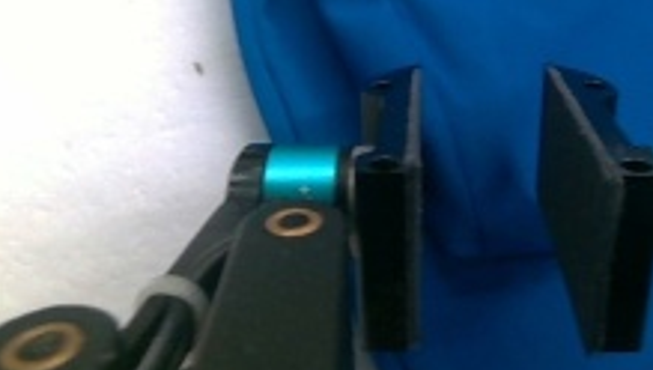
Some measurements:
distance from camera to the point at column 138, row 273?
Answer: approximately 4.4 inches
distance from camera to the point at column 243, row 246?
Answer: approximately 2.8 inches
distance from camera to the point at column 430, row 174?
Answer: approximately 4.1 inches
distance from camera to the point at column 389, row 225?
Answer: approximately 3.0 inches
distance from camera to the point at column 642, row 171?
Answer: approximately 2.9 inches
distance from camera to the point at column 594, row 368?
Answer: approximately 3.8 inches
